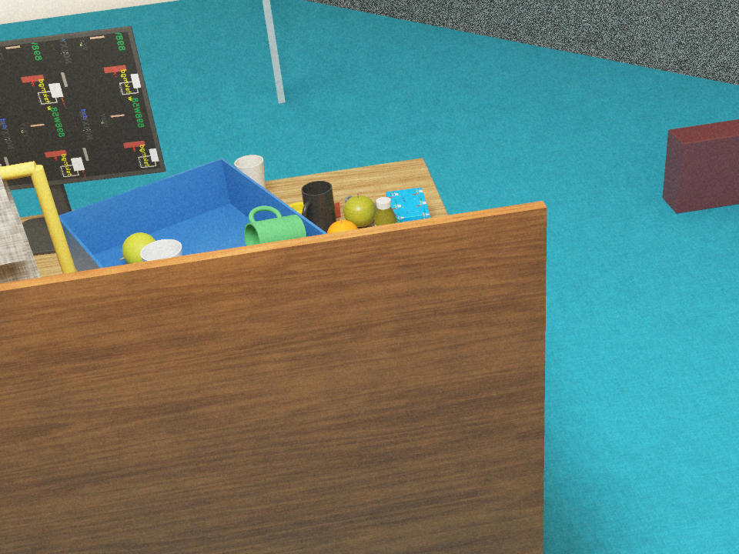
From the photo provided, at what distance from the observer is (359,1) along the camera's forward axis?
17.729ft

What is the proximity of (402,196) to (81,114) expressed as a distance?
2.367 feet

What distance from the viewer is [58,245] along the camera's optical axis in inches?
61.90

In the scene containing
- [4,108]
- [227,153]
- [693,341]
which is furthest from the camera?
[227,153]

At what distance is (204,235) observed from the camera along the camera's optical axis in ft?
6.914

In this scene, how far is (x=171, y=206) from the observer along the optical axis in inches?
84.19

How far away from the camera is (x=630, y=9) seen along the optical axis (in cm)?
423.7

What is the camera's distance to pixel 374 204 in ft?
6.788

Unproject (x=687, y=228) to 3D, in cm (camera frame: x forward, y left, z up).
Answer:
(310.6, -106.3, 16.1)

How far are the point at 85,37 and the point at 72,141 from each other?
0.243 metres

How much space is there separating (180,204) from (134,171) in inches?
5.04

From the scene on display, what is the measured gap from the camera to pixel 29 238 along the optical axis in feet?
7.073

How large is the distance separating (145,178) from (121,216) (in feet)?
5.942

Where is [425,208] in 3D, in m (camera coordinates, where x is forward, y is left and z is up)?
(1.995, -0.120, 0.148)

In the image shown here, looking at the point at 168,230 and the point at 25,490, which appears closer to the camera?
the point at 25,490

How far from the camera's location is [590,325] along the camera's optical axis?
2.713 metres

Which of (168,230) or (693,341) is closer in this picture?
(168,230)
